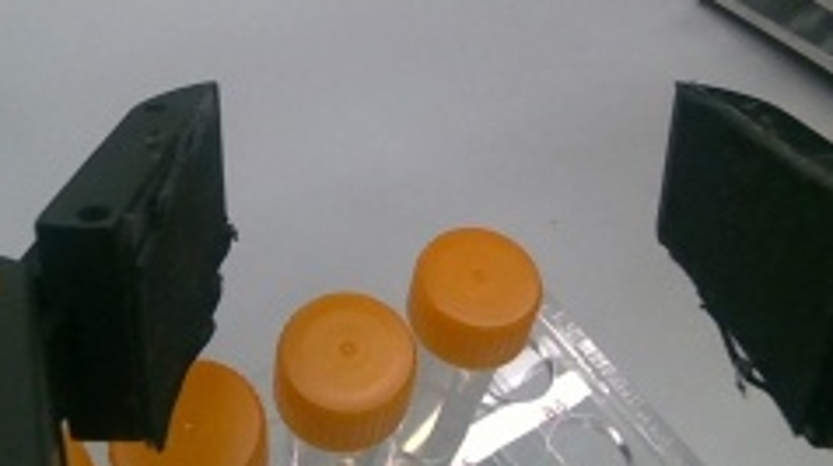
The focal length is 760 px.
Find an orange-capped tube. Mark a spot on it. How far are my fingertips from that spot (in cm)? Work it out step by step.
Where the fingertips would meet: pixel (435, 139), depth ~ 11.2 cm
Orange-capped tube: pixel (344, 352), depth ~ 11.1 cm
Ahead = object depth - fingertip depth = 11.1 - 11.2 = -0.1 cm
Right of the fingertips ~ -1.3 cm
Down from the fingertips ~ 3.1 cm
Total distance = sqrt(ahead**2 + right**2 + down**2) = sqrt((-0.1)**2 + (-1.3)**2 + 3.1**2) = 3.4 cm
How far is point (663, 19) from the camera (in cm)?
39.5
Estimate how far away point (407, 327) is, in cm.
11.5
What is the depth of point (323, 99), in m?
0.330
